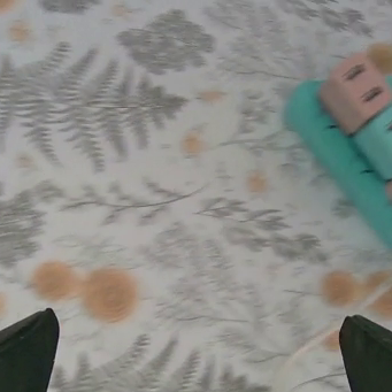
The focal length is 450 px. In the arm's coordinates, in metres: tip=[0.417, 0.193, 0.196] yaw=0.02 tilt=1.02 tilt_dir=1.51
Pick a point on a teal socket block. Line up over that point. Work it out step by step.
Teal socket block: pixel (328, 152)
Spot straight below the gripper: (168, 327)
Offset right in the picture ≈ 0.119 m
Offset up in the picture ≈ 0.132 m
Picture right, in the arm's axes = (cos(yaw), sin(yaw)) = (cos(0.02), sin(0.02)) = (1.000, 0.020)
Picture up, in the arm's axes = (-sin(yaw), cos(yaw)) = (-0.020, 1.000)
Move = offset right * picture right + offset up * picture up = 0.119 * (1.000, 0.020) + 0.132 * (-0.020, 1.000) = (0.116, 0.134) m
Goal = tip + move = (0.417, 0.193) + (0.116, 0.134) = (0.533, 0.327) m
Length of the move = sqrt(0.116^2 + 0.134^2) = 0.177 m
Lined up before moving (within 0.02 m)? 0.177 >= 0.02, so no
